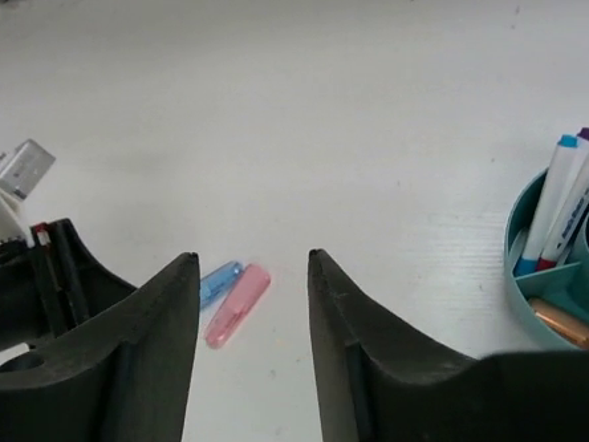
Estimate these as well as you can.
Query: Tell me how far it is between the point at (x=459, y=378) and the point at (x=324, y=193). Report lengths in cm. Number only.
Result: 48.9
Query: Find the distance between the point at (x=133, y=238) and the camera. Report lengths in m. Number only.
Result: 0.580
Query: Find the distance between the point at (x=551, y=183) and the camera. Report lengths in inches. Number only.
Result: 14.2
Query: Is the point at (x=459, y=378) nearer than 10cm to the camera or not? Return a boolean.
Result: True
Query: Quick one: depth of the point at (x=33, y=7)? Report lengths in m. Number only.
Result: 0.826
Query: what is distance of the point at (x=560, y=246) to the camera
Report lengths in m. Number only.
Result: 0.376
